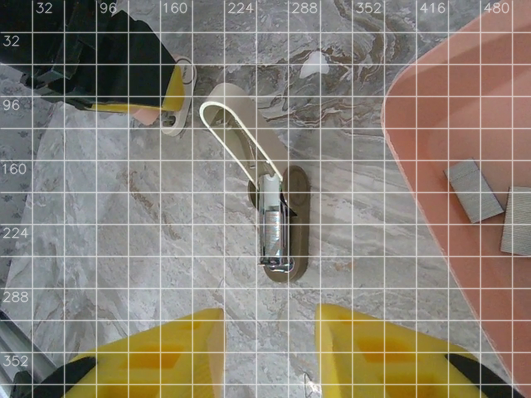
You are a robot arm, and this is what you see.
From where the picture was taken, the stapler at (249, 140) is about 17.1 centimeters away.
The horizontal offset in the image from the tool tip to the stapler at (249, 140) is 1.0 centimeters to the left.
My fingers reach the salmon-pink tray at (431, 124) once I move 7.7 centimeters to the right, 3.9 centimeters up and 8.2 centimeters forward.
